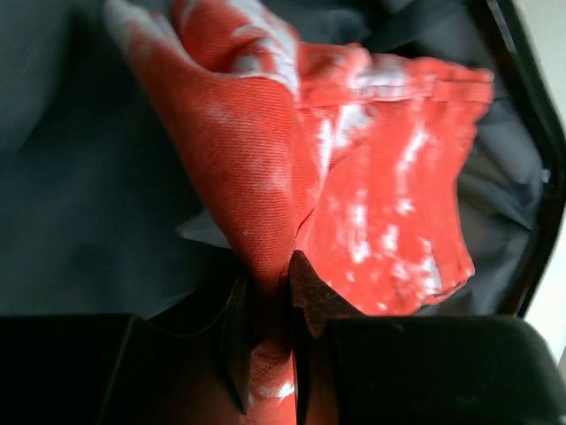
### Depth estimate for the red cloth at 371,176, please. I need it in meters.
0.249 m.

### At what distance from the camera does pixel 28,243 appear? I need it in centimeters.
18.8 cm.

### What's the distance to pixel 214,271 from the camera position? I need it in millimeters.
256 mm.

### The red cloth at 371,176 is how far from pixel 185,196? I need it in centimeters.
13.2 cm.

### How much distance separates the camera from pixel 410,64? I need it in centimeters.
23.9 cm.

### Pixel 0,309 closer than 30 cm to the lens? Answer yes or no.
Yes.

